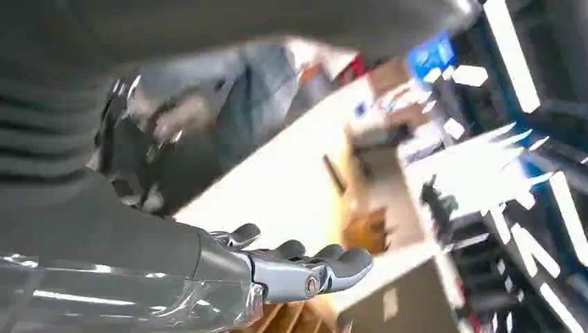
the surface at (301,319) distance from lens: 363mm
